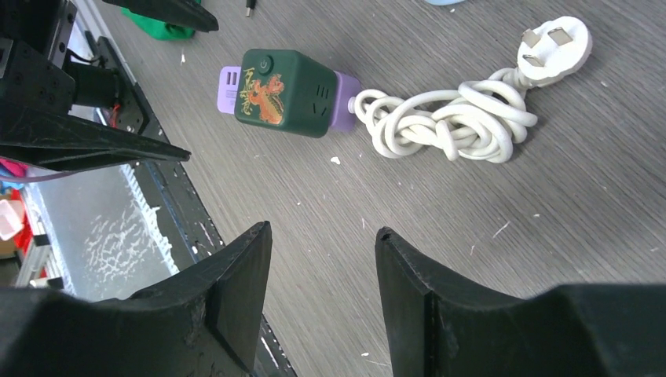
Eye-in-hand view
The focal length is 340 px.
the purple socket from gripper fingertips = 7 inches
